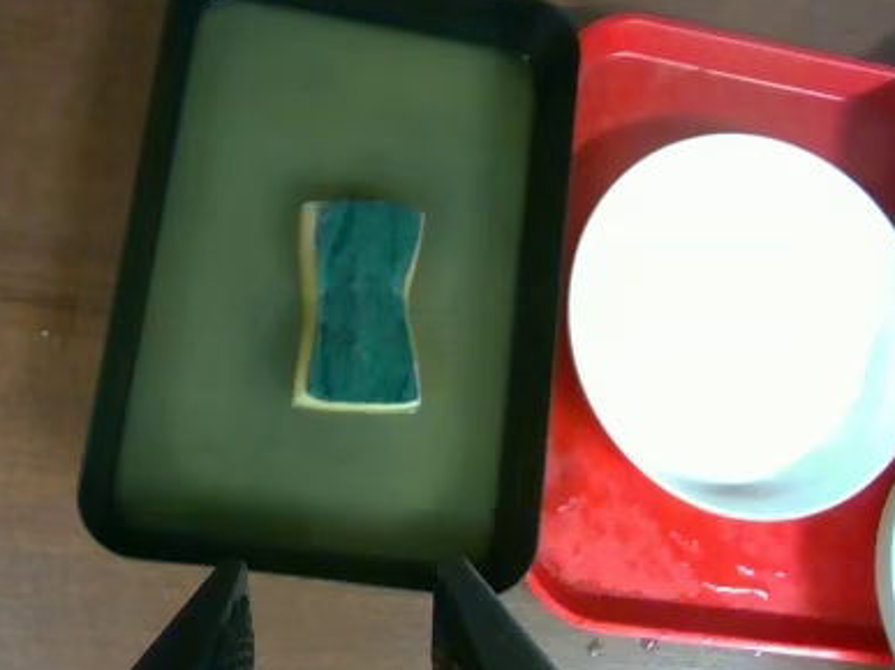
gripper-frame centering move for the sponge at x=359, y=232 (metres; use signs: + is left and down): [-0.005, 0.033]
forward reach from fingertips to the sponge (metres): 0.245
